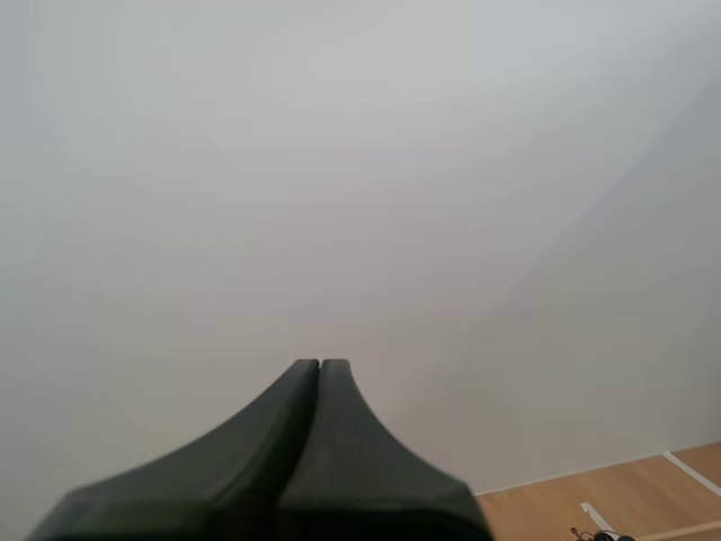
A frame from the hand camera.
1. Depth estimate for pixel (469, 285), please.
The range from the camera to pixel (469, 285) is 56.7 centimeters.
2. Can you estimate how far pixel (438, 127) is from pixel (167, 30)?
A straight line from pixel (167, 30) to pixel (438, 127) would be 32.7 centimeters long.
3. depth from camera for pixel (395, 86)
Pixel (395, 86) has a depth from the camera of 51.6 centimeters.
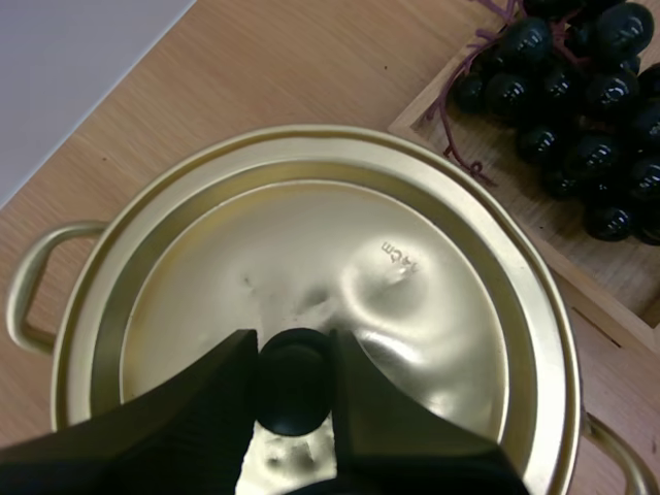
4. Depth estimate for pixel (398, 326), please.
The range from the camera to pixel (398, 326) is 13.9 centimeters.
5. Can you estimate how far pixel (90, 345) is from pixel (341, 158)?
A straight line from pixel (341, 158) to pixel (90, 345) would be 11.0 centimeters long.
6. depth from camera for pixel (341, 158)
Pixel (341, 158) has a depth from the camera of 13.9 centimeters.
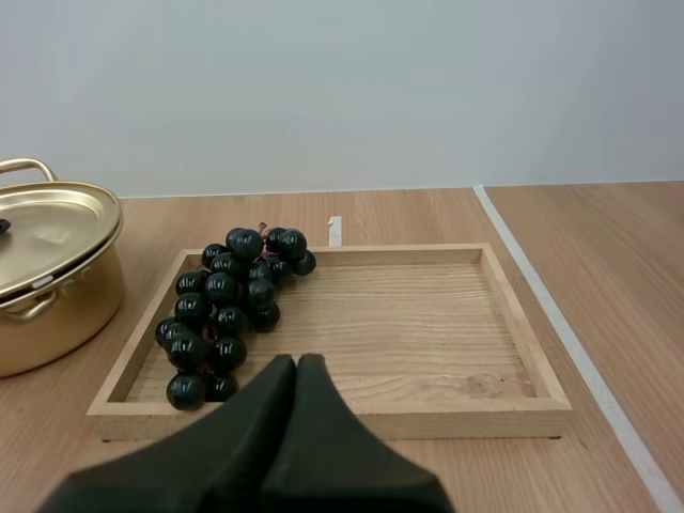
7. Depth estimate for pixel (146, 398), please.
The range from the camera to pixel (146, 398) is 25.0 centimeters.
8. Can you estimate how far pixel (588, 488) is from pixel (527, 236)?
A straight line from pixel (527, 236) to pixel (588, 488) would be 23.9 centimeters long.
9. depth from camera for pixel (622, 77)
Pixel (622, 77) has a depth from the camera of 41.0 centimeters.
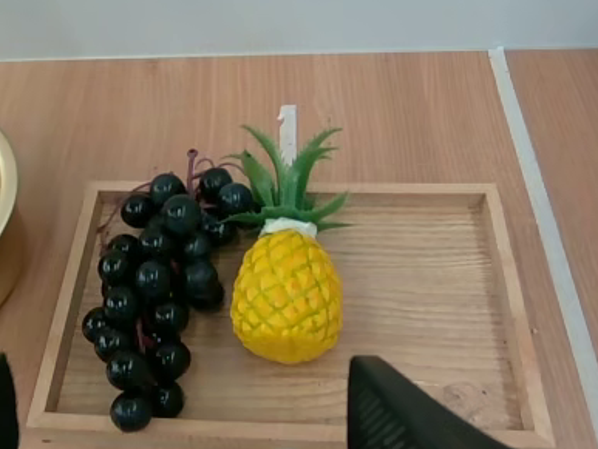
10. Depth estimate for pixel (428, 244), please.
The range from the camera to pixel (428, 244) is 37.4 centimeters.
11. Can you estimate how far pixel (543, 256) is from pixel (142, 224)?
A straight line from pixel (142, 224) to pixel (543, 256) would be 24.4 centimeters long.
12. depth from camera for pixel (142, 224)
Pixel (142, 224) has a depth from the camera of 34.8 centimeters.
